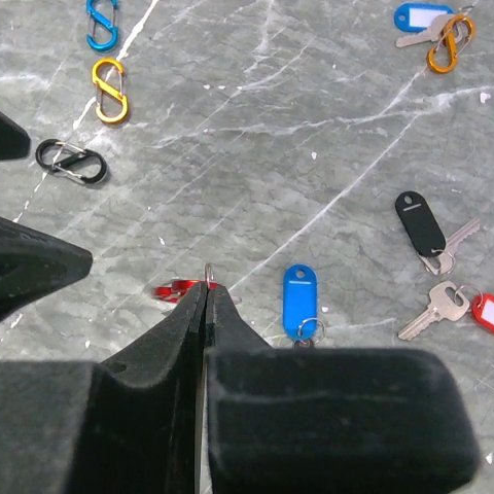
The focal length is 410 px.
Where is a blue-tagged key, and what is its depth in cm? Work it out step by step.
Position in the image: (301, 280)
Edges: (283, 302), (316, 302)
Size in the image = 316 - 283 = 33 px
Actual size ≈ 2.1 cm
Distance = focal length * actual size / size in the image = 410 * 2.1 / 33 = 26.1 cm
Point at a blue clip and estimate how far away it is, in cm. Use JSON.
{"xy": [97, 18], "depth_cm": 30.1}
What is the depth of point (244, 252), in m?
0.271
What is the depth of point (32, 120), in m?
0.287
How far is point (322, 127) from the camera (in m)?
0.293
